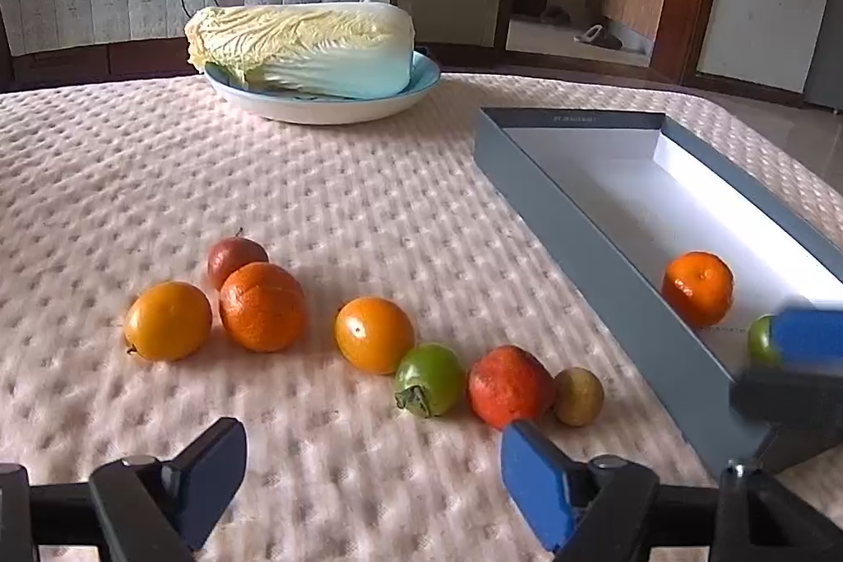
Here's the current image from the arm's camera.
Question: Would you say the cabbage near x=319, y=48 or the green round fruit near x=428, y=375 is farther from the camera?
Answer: The cabbage

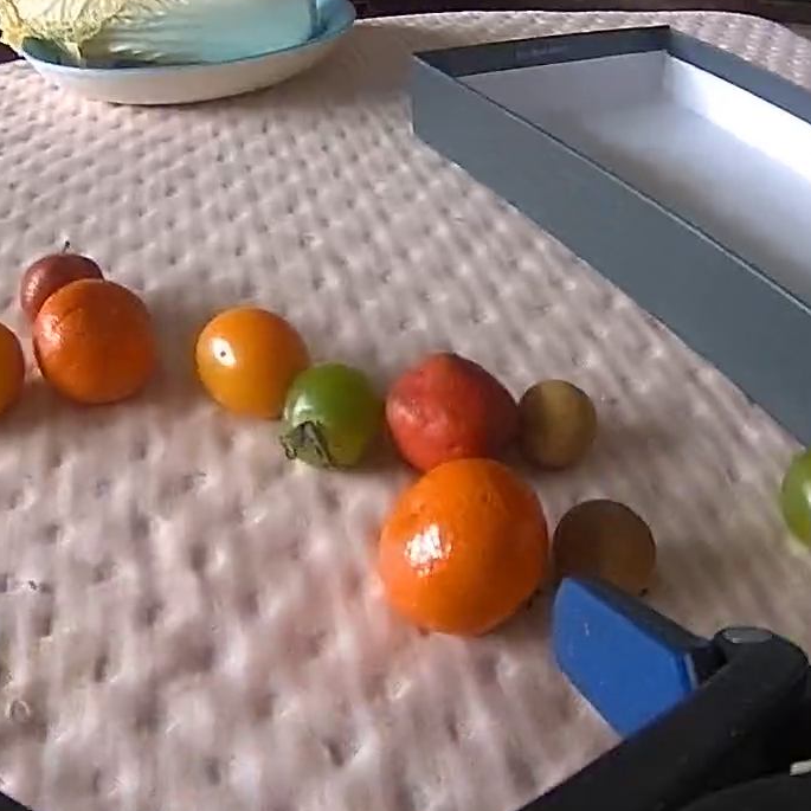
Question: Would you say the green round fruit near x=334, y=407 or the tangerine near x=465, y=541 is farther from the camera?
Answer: The green round fruit

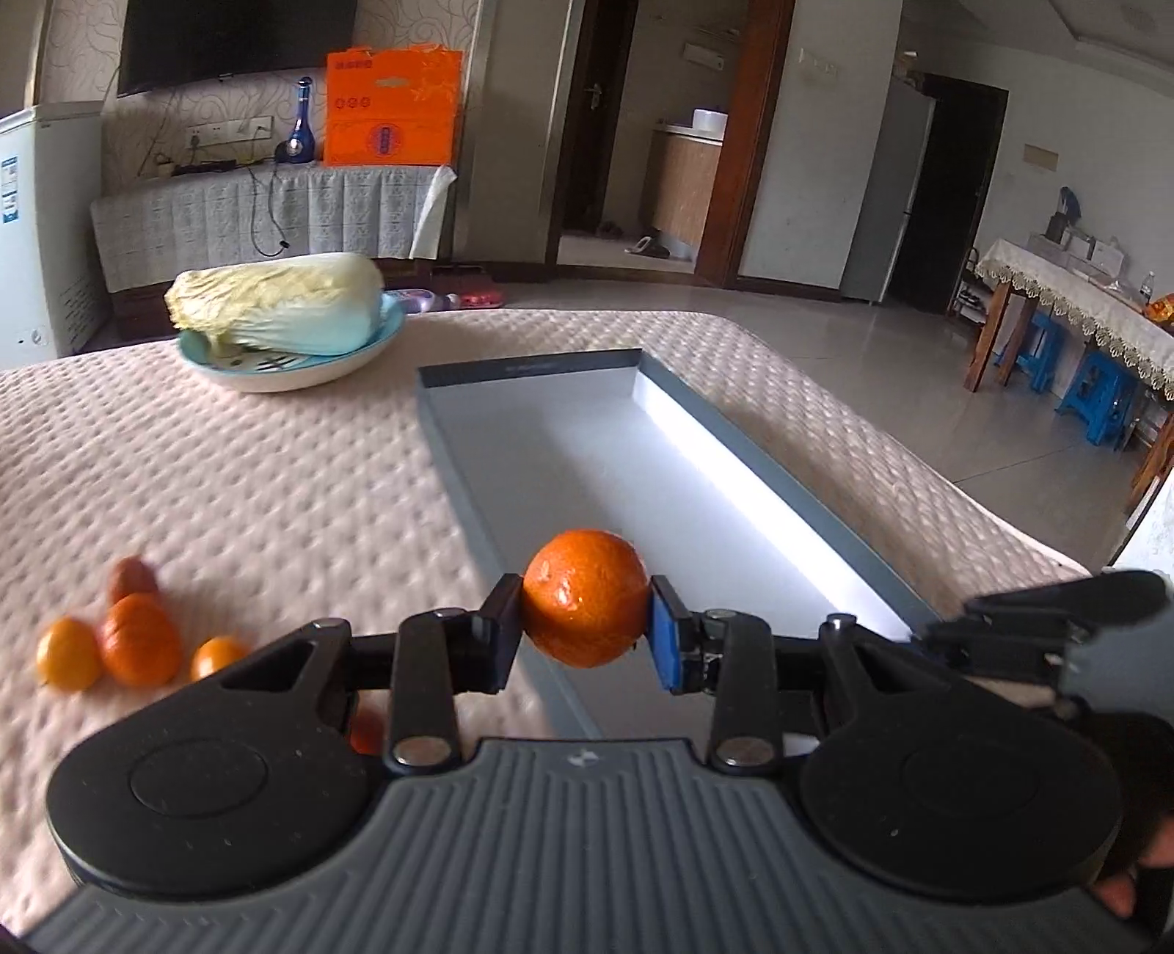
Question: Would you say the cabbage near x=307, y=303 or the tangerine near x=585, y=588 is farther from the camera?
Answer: The cabbage

